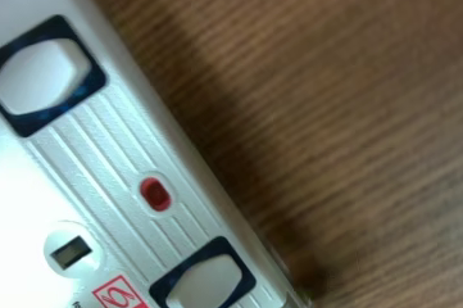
<question>Pushing the switch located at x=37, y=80 leftward: does that bring it nearer the image centre?</question>
<answer>no</answer>
<question>To remove the switch from the shot by discarding one half, left or right, which half goes?</question>
<answer>left</answer>
